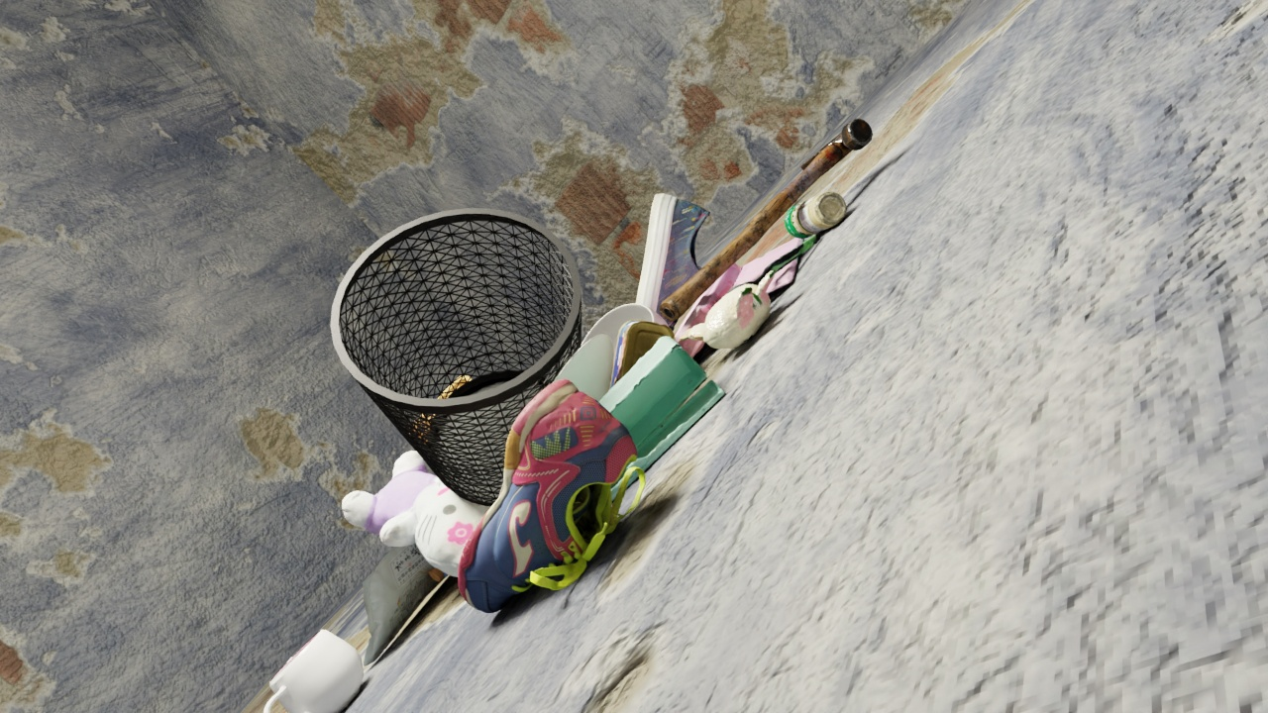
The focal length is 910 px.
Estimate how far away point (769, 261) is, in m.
0.938
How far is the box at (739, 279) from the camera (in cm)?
103.9
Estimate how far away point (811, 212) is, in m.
1.014
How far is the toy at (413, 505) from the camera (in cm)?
100.3
